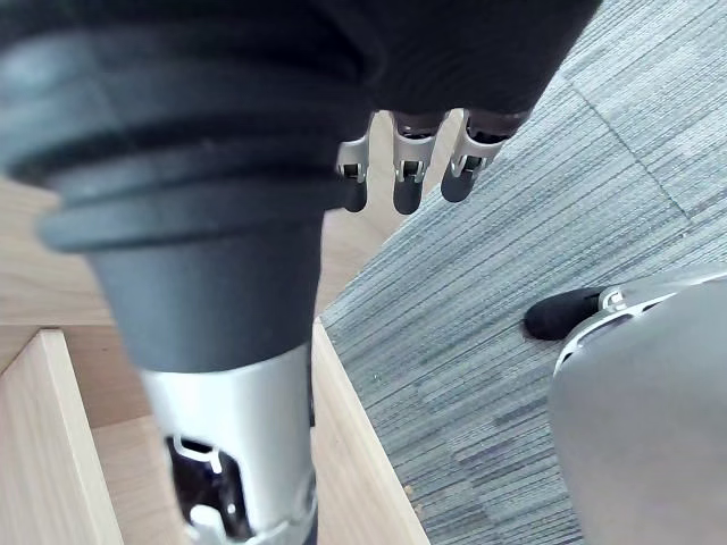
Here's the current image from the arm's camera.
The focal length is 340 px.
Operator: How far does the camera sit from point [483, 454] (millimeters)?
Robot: Somewhere near 576 millimeters.
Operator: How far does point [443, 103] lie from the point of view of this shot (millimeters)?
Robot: The camera is 75 millimeters from point [443, 103].
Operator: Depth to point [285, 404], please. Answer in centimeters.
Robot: Looks like 5.9 centimeters.
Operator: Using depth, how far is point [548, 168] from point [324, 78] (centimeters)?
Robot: It's about 63.2 centimeters.
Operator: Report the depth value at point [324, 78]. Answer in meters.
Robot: Roughly 0.049 meters.
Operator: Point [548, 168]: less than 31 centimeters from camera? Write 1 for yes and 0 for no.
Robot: 0
